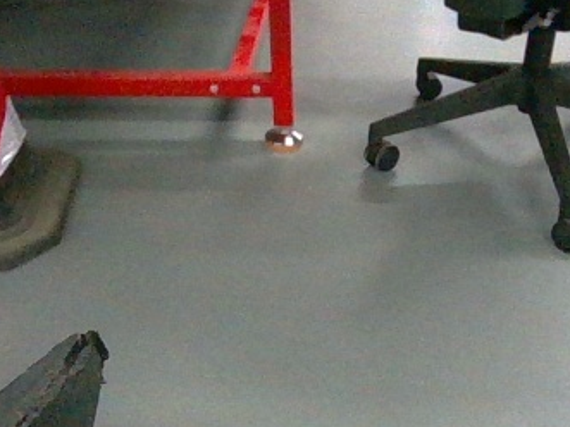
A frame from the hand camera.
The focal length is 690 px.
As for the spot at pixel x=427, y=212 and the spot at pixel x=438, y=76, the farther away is the spot at pixel x=438, y=76.
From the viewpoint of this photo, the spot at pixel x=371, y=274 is 103.7 centimeters away.
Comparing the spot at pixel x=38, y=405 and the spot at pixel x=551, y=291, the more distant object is the spot at pixel x=551, y=291.
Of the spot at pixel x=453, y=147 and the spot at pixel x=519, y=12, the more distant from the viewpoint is the spot at pixel x=453, y=147.
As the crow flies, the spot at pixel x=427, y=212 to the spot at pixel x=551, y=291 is 25.8 centimeters.
